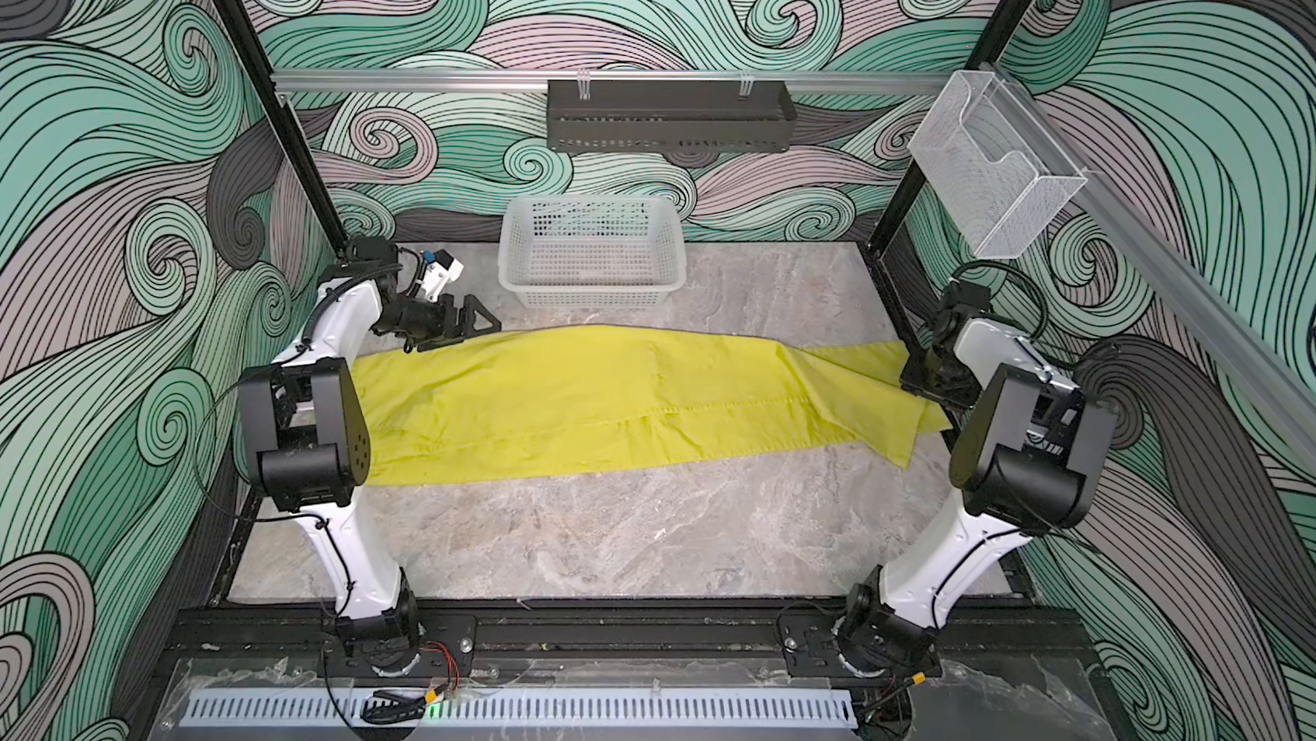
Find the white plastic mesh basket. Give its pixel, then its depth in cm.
(561, 253), 121.4 cm
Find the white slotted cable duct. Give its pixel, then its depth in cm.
(203, 708), 71.1 cm
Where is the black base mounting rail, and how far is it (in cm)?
(201, 638), 75.7 cm
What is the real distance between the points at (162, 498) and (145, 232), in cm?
35.0
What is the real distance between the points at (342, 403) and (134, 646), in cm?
51.9
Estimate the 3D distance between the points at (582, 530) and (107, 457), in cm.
61.0
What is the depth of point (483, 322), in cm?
111.0
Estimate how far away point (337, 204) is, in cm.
119.5
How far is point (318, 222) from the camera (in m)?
1.190
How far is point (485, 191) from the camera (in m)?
1.185
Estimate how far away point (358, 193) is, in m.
1.178
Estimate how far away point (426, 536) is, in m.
0.842
